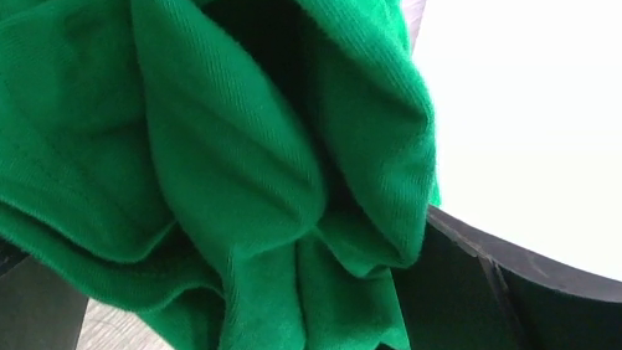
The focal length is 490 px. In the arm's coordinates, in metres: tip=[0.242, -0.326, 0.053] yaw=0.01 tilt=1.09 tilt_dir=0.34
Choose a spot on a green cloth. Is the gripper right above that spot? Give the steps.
Green cloth: pixel (183, 109)
Going straight down, the gripper lands at: (132, 158)
Error right in the image ≈ -0.035 m (measured parallel to the ground, though from here the point appears right of the landing spot)
Error up in the image ≈ 0.050 m
Image right, in the arm's axes = (cos(yaw), sin(yaw)) = (cos(0.01), sin(0.01)) = (1.000, 0.010)
Image up, in the arm's axes = (-sin(yaw), cos(yaw)) = (-0.010, 1.000)
Move = error right · image right + error up · image up = -0.035 · (1.000, 0.010) + 0.050 · (-0.010, 1.000) = (-0.036, 0.050) m
Goal = tip + move = (0.242, -0.326) + (-0.036, 0.050) = (0.206, -0.276) m
Length of the move = √((-0.036)² + 0.050²) = 0.062 m
Lined up (within 0.02 m)? 0.062 ≥ 0.02, so no
